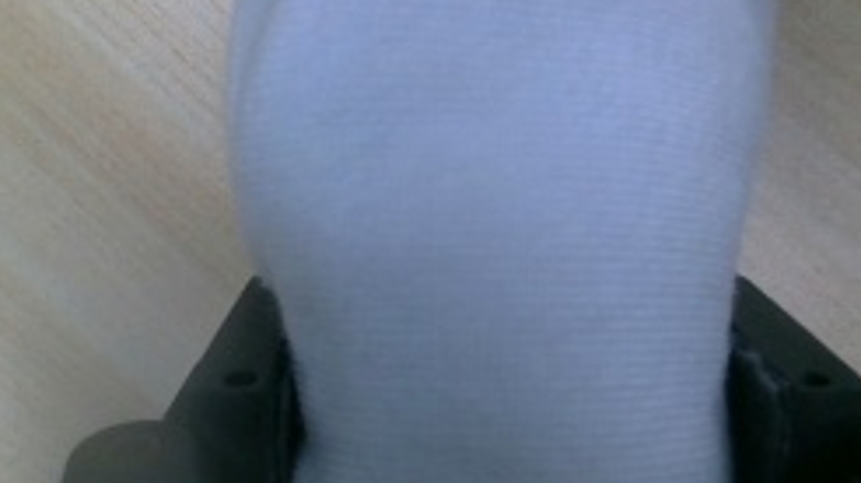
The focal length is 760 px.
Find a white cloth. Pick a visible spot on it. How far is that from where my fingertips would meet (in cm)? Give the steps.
Where the fingertips would meet: pixel (482, 312), depth ≈ 11.2 cm
White cloth: pixel (502, 29), depth ≈ 7.1 cm
Forward = object depth - fingertip depth = 7.1 - 11.2 = -4.1 cm
Right of the fingertips ≈ -0.1 cm
Down from the fingertips ≈ -2.9 cm
Distance = √(forward² + right² + down²) = √((-4.1)² + (-0.1)² + (-2.9)²) = 5.0 cm
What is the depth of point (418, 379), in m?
0.072
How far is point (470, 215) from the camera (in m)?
0.070
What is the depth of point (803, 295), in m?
0.109
